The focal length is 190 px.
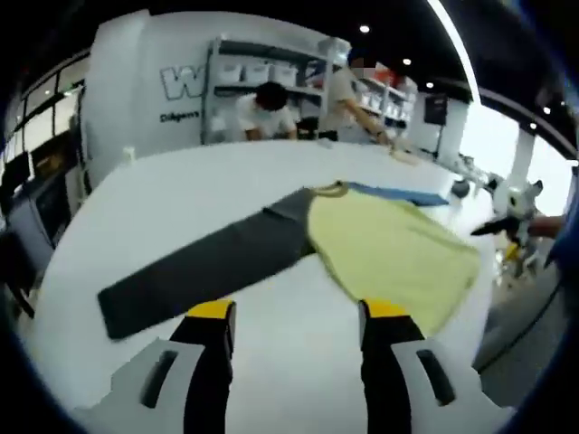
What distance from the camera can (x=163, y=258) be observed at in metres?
0.227

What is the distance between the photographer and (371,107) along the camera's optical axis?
2882 millimetres

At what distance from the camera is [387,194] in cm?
51.3

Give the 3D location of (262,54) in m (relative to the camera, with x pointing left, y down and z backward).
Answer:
(0.426, -2.224, -1.915)

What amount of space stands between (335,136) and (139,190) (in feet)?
4.635

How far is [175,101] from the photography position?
69.77 inches

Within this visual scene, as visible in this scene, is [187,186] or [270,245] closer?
[270,245]

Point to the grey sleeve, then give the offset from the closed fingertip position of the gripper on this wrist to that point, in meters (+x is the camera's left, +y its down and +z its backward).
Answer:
[199,267], offset (0.122, 0.016, -0.103)

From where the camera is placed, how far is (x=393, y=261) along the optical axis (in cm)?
27.2

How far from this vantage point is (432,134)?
3.584 m

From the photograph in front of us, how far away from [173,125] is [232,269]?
2571 millimetres

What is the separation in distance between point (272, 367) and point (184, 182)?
0.490 meters

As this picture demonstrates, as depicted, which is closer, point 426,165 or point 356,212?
point 356,212

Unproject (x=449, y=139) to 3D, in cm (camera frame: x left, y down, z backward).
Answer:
(-412.3, -205.5, -355.5)

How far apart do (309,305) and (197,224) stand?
0.230 meters

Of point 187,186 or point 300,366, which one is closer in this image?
point 300,366

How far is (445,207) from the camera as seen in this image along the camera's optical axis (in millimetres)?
525

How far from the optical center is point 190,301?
180 millimetres
